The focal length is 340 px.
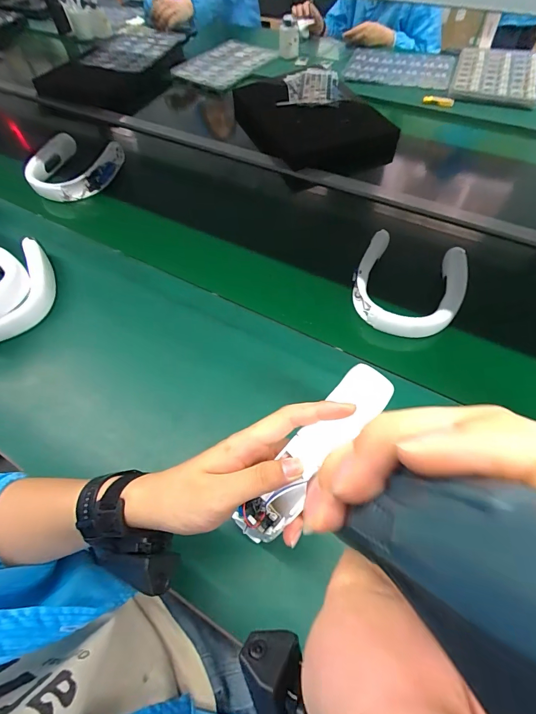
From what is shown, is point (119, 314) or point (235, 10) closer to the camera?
point (119, 314)

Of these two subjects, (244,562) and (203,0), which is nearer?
(244,562)

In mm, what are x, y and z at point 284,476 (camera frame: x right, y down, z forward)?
(12, 91, 265)

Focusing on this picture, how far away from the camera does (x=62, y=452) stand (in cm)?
54.2

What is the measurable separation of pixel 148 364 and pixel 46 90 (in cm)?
111.4

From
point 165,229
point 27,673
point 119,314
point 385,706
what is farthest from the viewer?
point 165,229

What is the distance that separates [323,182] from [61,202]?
0.63 metres

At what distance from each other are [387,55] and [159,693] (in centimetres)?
169.5

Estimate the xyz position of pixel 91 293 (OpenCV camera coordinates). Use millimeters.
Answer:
(-336, -120, 657)

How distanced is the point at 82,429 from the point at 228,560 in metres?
0.33

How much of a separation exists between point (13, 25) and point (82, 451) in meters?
2.01

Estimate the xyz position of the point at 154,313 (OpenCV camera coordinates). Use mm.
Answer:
(-211, -81, 643)

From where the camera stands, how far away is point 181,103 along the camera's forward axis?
1.35 m

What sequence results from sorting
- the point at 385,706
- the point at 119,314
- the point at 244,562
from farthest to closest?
the point at 119,314 > the point at 244,562 > the point at 385,706

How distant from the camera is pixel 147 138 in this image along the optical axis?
1017mm

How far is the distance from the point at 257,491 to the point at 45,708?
0.693 feet

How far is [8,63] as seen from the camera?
123.3cm

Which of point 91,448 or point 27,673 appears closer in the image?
point 27,673

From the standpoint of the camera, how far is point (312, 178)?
84.8 cm

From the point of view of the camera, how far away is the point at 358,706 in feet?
0.29

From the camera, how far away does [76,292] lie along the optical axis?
2.158 ft

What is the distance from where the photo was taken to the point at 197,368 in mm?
610
